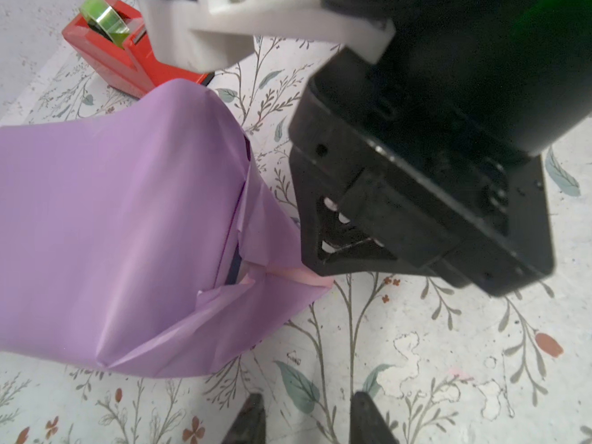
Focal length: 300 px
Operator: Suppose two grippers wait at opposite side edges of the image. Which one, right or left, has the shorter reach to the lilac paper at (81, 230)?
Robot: left
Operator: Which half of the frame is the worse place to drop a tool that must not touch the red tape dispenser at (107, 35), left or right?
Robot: left
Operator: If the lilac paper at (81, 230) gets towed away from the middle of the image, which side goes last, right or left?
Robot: right
